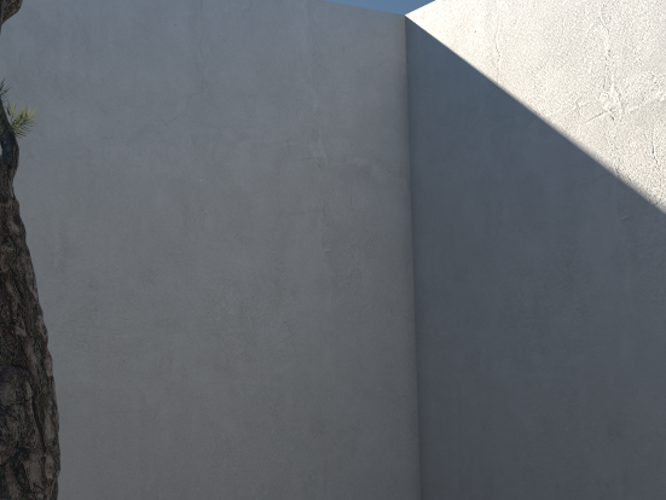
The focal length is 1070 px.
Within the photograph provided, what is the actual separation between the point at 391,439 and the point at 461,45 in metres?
1.98

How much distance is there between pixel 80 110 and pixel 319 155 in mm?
1264

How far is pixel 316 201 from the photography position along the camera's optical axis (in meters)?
5.30

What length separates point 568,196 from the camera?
4.79m

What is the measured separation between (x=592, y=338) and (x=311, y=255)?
1392 mm

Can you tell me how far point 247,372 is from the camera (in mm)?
4967

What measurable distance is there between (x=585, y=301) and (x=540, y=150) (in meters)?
0.72

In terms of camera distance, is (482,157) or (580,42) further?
(482,157)

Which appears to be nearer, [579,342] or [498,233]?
[579,342]

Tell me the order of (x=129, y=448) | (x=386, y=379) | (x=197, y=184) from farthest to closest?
1. (x=386, y=379)
2. (x=197, y=184)
3. (x=129, y=448)

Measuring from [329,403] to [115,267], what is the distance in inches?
50.9

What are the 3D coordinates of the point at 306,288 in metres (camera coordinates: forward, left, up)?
(5.21, 0.13, -0.19)

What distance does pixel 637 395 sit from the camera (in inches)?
175

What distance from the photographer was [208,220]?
4942mm

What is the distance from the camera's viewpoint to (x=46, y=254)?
176 inches

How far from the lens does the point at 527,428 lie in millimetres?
4908

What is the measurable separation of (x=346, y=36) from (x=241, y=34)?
0.62 metres

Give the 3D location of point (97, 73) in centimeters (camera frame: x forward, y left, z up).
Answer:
(470, 104, 78)

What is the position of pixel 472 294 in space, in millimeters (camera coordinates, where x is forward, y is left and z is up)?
(5247, -664, -216)

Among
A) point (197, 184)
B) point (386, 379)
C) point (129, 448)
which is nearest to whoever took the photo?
point (129, 448)

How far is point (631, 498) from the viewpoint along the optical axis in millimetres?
4431

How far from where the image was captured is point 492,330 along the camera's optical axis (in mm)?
5123

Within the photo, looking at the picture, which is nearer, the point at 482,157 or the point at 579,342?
the point at 579,342
